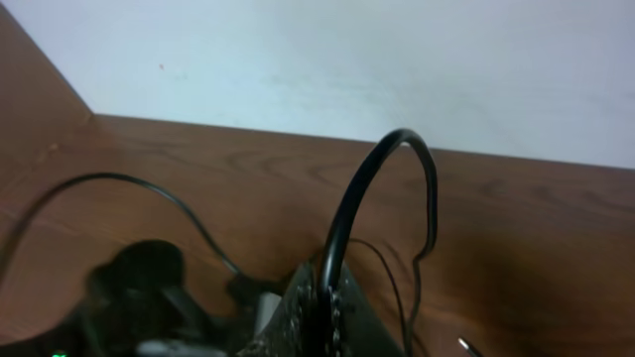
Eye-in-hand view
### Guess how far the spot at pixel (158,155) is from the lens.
77.6cm

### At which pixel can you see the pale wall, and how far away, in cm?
(346,59), 56.7cm

